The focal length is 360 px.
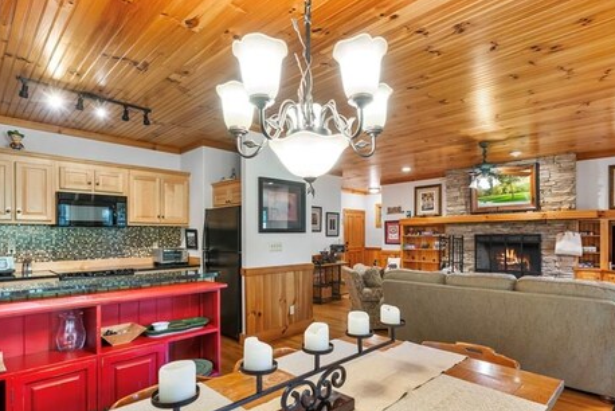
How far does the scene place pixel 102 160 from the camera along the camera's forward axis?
460 centimetres

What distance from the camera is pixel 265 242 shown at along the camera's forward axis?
442 centimetres

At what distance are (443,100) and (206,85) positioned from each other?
6.93 ft

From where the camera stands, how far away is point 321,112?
169 cm

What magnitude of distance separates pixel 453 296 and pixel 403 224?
4.27m

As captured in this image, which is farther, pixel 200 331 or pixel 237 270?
pixel 237 270

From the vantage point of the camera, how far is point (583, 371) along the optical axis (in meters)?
2.75

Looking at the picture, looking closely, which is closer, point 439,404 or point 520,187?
point 439,404

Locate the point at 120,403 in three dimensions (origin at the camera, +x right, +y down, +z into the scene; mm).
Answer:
(-701, 745, 1283)

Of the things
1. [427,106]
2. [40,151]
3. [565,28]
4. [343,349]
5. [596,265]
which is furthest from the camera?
[596,265]

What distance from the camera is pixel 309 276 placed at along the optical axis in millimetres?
4865

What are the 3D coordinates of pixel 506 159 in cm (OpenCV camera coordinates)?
(340, -76, 614)

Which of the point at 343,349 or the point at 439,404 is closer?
the point at 439,404

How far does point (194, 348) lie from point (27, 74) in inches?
96.6

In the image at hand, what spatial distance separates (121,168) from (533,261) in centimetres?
655

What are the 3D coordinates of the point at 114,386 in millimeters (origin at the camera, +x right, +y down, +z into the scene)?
(-1106, 1043, 1977)

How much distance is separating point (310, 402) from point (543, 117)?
409 cm

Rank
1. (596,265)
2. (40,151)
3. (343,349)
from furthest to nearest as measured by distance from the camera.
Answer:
(596,265) > (40,151) > (343,349)

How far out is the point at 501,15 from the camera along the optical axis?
6.86ft

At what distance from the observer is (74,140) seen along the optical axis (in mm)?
4441

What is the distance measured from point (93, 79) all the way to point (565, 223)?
6702 mm

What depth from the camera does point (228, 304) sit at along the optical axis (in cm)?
436

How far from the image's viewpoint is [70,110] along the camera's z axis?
3.73 m
